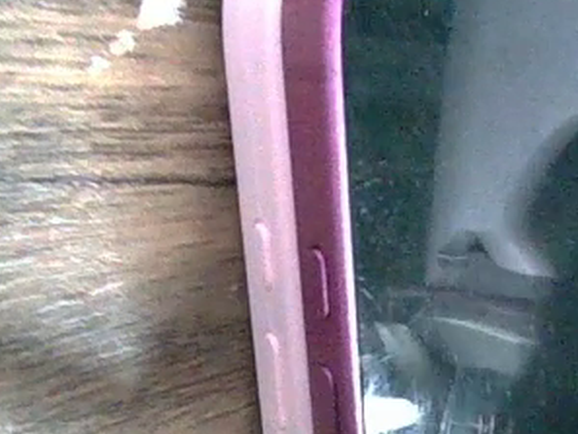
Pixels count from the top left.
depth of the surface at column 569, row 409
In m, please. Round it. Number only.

0.10

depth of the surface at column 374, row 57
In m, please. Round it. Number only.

0.08

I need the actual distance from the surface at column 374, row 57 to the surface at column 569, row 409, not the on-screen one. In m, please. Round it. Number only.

0.06

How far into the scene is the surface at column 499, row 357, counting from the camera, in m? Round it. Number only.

0.09

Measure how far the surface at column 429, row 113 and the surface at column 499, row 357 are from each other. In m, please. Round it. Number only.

0.03

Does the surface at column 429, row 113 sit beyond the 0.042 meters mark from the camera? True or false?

true

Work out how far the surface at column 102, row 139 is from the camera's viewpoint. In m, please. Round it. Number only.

0.07

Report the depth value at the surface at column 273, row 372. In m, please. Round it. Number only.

0.08

